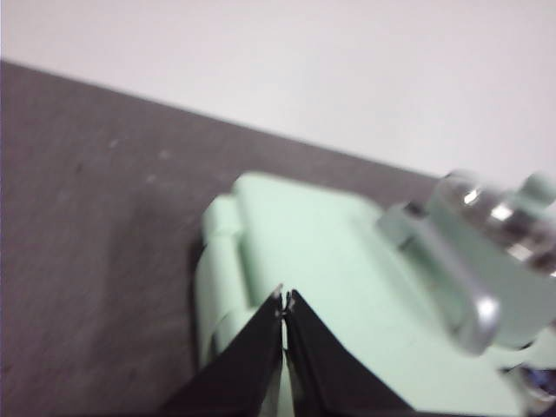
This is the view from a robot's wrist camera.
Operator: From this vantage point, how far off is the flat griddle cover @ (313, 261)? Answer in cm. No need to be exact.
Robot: Approx. 29 cm.
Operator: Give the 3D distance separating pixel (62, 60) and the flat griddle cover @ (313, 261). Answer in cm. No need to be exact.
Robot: Approx. 55 cm.
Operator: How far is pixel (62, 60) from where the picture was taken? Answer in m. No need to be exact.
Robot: Approx. 0.61 m.
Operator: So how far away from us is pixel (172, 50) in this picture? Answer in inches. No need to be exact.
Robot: Approx. 26 in.
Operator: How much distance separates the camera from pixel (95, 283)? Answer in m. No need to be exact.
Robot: Approx. 0.31 m.
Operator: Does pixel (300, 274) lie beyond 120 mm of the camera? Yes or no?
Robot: Yes.
